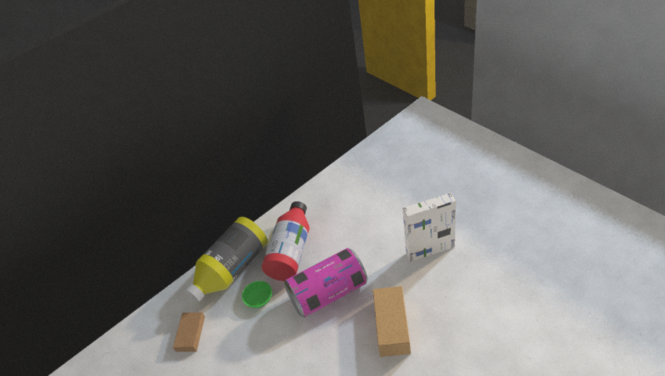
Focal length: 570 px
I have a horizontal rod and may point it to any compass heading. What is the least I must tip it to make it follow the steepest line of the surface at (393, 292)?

about 0°

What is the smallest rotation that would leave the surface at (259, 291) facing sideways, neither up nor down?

about 87°

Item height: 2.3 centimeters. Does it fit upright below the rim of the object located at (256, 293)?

no

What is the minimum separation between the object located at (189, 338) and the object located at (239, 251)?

about 1.6 centimeters

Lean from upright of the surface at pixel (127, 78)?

about 0°

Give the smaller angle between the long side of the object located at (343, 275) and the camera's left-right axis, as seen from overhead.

about 28°

